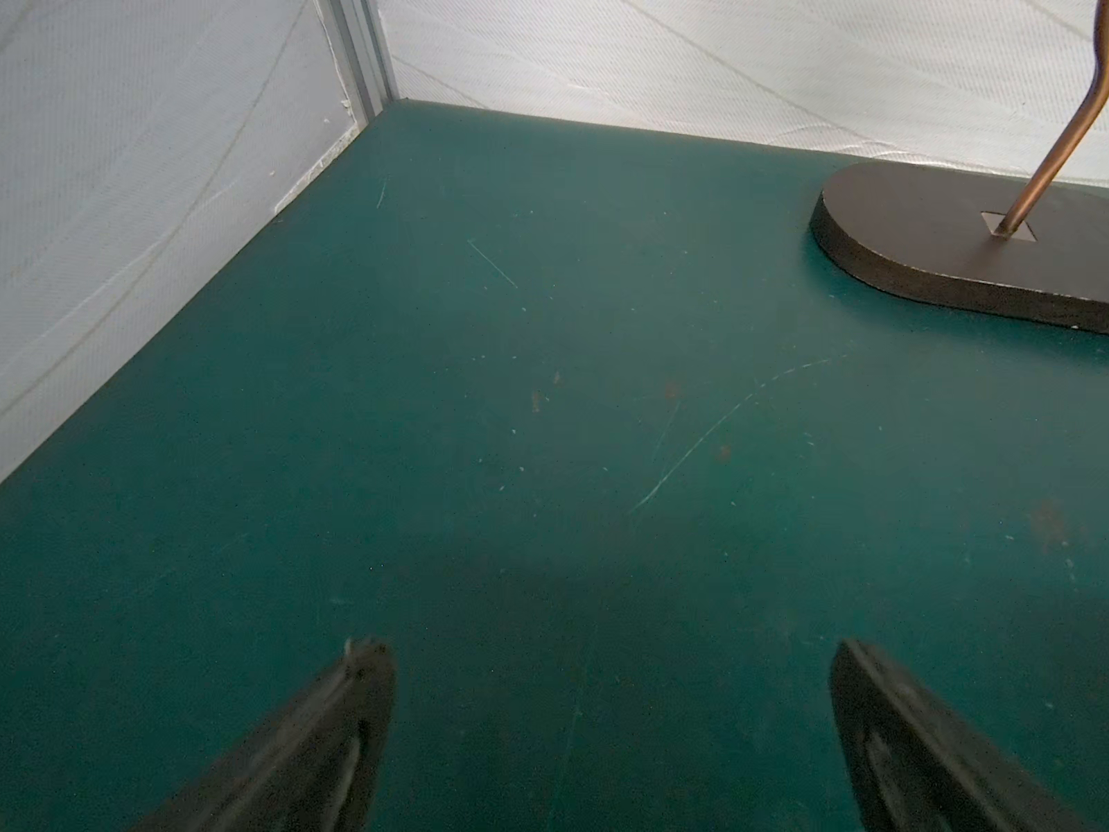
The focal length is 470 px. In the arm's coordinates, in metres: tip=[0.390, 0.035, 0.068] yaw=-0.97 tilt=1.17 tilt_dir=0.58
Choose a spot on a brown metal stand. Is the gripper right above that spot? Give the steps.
Brown metal stand: pixel (1015, 252)
Going straight down, the gripper lands at: (604, 716)
Gap right in the image ≈ 0.225 m
Gap up in the image ≈ 0.202 m
Image right, in the arm's axes = (cos(yaw), sin(yaw)) = (cos(-0.97), sin(-0.97)) = (0.565, -0.825)
Image up, in the arm's axes = (-sin(yaw), cos(yaw)) = (0.825, 0.565)
Move = gap right × image right + gap up × image up = 0.225 × (0.565, -0.825) + 0.202 × (0.825, 0.565) = (0.294, -0.071) m
Target = tip + move = (0.390, 0.035) + (0.294, -0.071) = (0.684, -0.036) m
Length of the move = √(0.294² + (-0.071)²) = 0.302 m
Lined up (within 0.02 m)? 0.302 ≥ 0.02, so no
